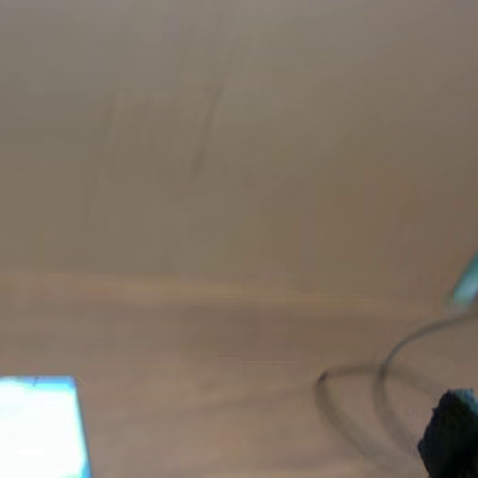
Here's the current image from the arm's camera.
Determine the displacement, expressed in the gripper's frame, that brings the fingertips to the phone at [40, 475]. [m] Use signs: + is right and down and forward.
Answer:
[-0.110, 0.239, 0.176]
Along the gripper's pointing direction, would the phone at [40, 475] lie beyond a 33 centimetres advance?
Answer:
No
